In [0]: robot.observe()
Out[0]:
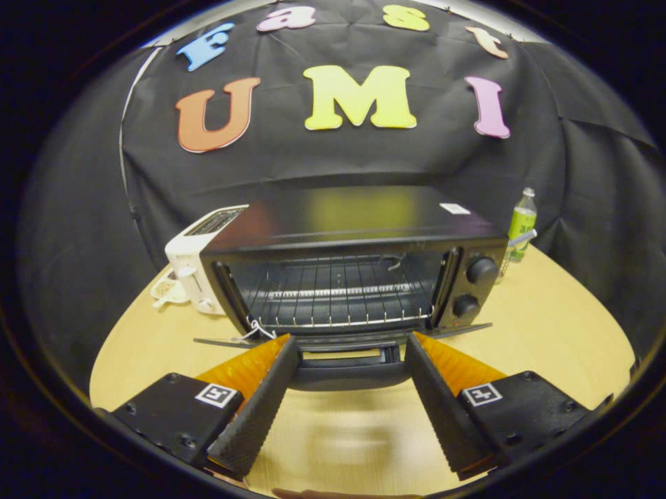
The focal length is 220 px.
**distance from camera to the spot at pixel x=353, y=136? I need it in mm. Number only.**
603

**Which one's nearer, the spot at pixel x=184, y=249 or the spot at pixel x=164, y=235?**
spot at pixel x=184, y=249

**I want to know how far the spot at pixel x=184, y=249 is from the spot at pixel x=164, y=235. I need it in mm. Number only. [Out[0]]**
551

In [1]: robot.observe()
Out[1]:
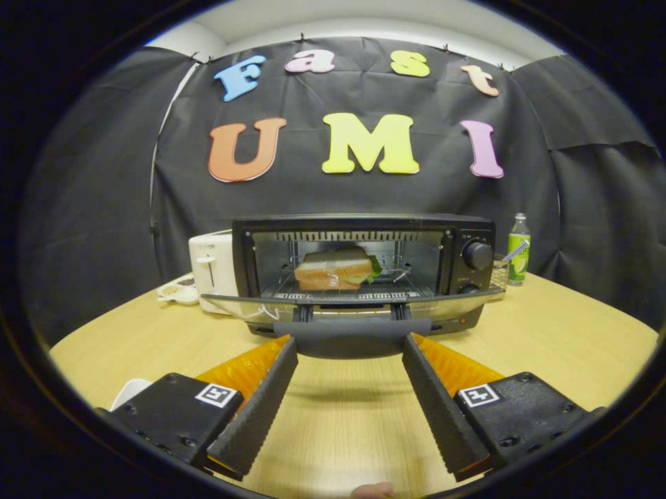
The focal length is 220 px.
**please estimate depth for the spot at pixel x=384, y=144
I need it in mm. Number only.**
728

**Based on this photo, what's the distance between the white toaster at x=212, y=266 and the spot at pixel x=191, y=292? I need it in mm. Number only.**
180

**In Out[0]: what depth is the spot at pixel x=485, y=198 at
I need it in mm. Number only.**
652

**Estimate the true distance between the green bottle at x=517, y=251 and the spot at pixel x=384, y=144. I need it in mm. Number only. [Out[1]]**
627

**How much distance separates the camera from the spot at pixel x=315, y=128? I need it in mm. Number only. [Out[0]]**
594

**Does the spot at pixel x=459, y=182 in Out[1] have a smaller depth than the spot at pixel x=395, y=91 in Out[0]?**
Nope.

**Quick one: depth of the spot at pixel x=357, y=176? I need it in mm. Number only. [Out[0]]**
660

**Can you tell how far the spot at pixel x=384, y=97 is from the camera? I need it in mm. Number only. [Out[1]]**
708

